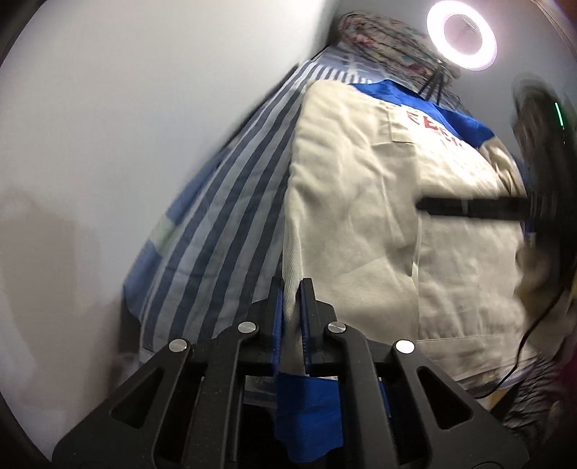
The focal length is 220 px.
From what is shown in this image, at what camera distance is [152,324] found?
134 mm

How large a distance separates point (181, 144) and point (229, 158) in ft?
0.223

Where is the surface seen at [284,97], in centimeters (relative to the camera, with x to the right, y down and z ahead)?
(-0.8, -23.3, 34.5)

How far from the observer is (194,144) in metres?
0.202

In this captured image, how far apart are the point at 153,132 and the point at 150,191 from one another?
0.161 feet

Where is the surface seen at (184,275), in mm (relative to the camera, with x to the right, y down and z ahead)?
(-84, 36, 162)

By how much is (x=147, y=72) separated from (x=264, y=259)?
171mm

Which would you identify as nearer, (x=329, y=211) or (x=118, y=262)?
(x=118, y=262)

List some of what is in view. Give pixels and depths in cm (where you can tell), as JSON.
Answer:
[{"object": "blue-and-white striped cloth", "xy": [223, 216], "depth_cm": 19.9}, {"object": "big cream jacket", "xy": [379, 216], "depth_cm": 21.8}, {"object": "crumpled patterned fabric", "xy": [379, 40]}, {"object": "lit ring light", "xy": [462, 36]}]

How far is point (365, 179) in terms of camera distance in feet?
0.803

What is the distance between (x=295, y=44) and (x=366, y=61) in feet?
2.275

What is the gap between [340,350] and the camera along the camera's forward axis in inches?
2.59

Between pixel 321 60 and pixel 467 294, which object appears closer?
pixel 467 294

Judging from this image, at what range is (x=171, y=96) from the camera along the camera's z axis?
0.133m

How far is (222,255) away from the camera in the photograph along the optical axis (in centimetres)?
17.9

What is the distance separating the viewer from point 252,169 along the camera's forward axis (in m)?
0.236

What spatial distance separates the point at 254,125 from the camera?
280mm

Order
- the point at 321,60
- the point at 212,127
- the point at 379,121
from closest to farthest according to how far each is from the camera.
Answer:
the point at 212,127
the point at 379,121
the point at 321,60
